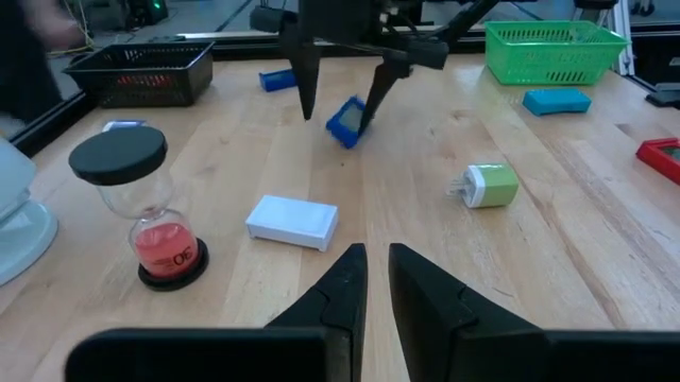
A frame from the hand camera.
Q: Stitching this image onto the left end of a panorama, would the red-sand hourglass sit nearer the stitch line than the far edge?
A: No.
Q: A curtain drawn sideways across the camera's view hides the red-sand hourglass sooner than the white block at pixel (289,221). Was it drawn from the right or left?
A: Left.
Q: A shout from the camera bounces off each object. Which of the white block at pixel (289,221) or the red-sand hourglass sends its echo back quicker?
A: The red-sand hourglass.
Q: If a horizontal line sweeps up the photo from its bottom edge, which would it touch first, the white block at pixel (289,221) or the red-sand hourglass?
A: The white block.
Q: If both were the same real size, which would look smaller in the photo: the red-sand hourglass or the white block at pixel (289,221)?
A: The white block.
